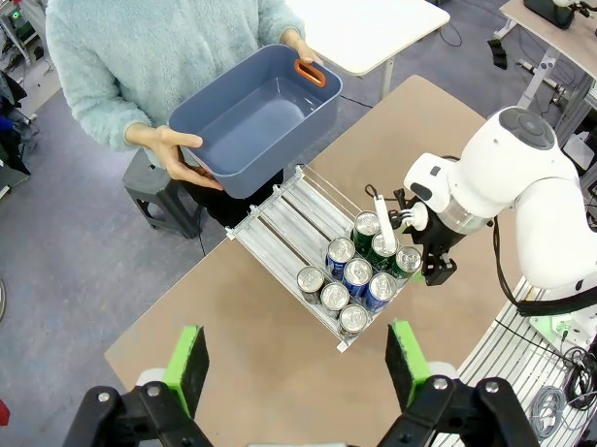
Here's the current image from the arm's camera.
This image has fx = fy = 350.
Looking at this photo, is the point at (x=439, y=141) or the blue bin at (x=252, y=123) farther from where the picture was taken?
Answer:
the point at (x=439, y=141)
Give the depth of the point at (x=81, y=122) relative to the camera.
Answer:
61.6 cm
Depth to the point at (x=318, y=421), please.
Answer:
64.4 cm
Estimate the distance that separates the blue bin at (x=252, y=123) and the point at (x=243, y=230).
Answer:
26.1 cm
